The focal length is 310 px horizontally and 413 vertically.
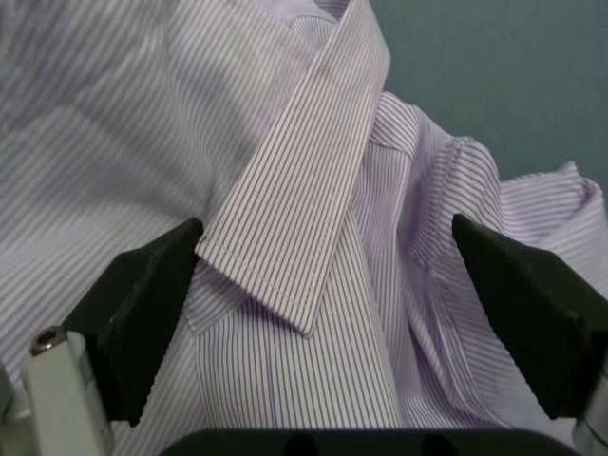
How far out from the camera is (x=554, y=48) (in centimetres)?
34.6

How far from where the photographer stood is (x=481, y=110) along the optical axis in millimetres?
398

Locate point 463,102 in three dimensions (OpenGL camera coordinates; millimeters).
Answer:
(216, 127, -405)

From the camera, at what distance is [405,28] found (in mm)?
409

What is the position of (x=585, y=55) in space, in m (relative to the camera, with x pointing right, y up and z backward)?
(0.315, 0.145, -0.337)

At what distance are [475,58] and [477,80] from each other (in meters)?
0.02

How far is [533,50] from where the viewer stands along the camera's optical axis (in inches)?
13.98

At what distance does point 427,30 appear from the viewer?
15.65 inches

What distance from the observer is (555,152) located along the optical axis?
37.6 cm

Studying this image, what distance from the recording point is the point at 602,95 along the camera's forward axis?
1.117ft

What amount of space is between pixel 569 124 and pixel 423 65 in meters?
0.18

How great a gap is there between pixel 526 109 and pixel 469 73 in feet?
0.25

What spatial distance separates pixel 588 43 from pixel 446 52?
0.462 ft

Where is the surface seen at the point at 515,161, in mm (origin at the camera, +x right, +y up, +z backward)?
(282, 68, -399)

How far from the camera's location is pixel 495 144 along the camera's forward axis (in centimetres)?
40.3

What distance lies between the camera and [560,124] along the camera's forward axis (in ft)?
1.20
